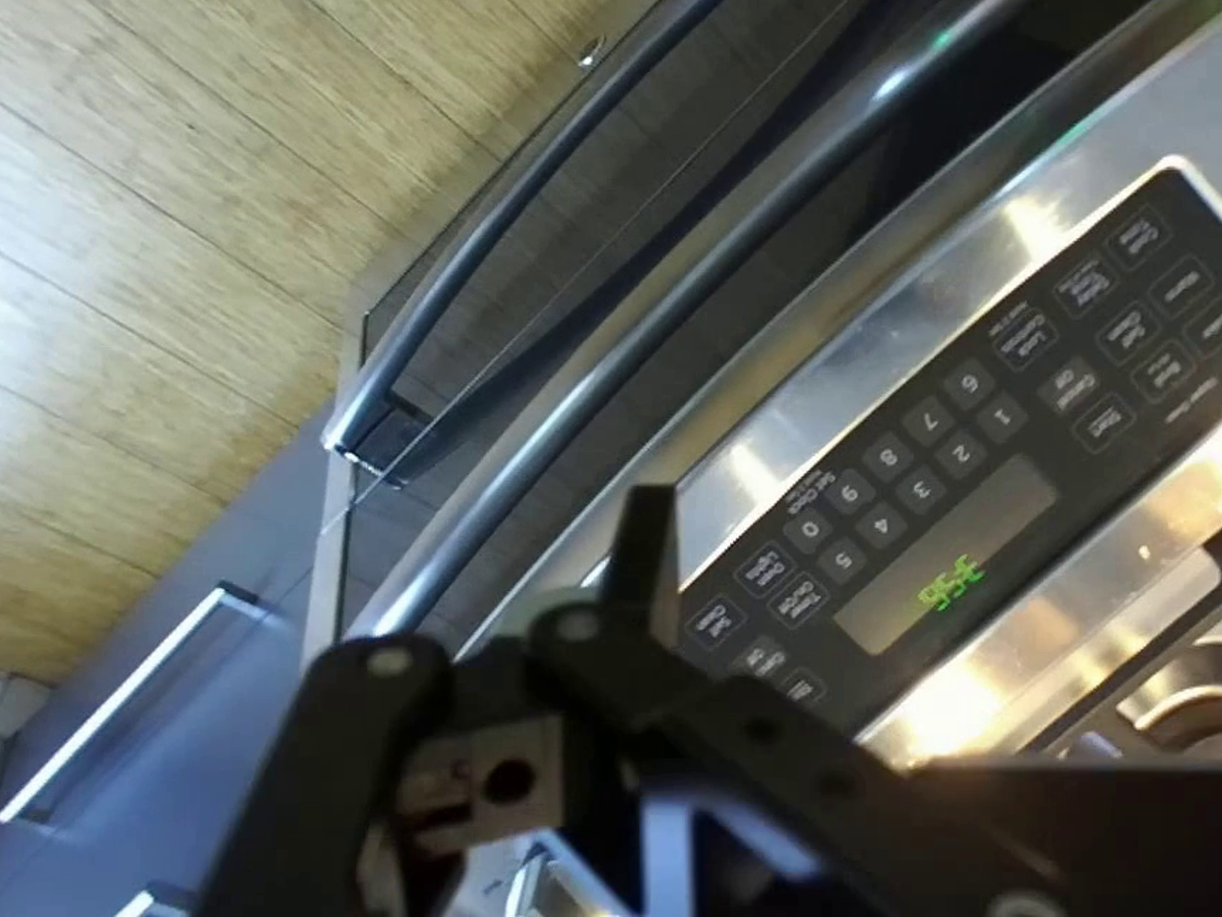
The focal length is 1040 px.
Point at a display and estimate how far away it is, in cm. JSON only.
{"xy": [932, 574], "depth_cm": 37.5}
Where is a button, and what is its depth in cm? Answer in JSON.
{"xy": [1071, 387], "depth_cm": 35.5}
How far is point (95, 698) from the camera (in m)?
1.212
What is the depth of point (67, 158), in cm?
104.3
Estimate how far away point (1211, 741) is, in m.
0.521
